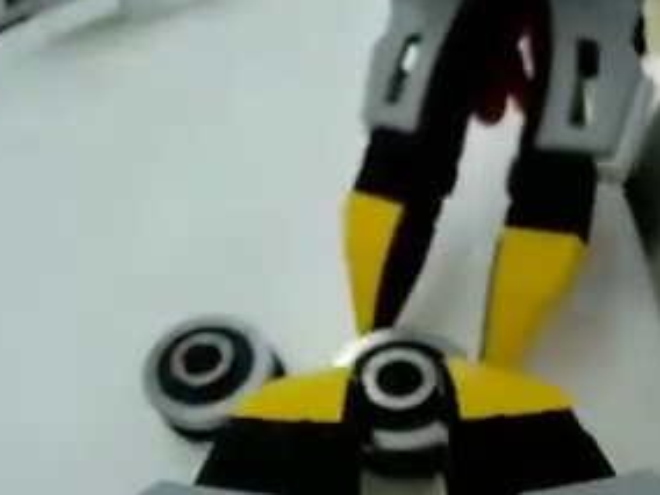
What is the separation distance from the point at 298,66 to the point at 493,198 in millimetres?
240

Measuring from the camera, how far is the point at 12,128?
381 mm

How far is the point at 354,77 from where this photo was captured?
357 mm

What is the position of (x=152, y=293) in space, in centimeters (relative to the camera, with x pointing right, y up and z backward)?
(-7.5, -2.2, -20.0)

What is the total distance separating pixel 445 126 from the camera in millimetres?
153

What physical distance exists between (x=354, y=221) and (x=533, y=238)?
0.185 ft

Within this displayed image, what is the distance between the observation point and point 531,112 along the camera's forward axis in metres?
0.123

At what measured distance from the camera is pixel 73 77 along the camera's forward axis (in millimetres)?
476

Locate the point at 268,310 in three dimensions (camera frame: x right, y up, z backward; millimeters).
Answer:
(-23, -24, -187)

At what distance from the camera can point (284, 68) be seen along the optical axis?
39.4 centimetres

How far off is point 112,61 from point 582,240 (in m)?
0.541

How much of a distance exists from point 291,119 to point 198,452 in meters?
0.225

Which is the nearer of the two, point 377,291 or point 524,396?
point 524,396

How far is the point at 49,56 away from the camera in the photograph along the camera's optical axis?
0.593 meters

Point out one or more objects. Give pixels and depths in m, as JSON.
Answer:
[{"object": "metal wheel", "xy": [398, 382], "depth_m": 0.135}]

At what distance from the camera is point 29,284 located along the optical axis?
0.694 feet

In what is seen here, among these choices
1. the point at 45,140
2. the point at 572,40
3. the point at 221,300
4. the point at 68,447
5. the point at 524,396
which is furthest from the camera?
the point at 45,140

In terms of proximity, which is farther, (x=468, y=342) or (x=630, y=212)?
(x=630, y=212)
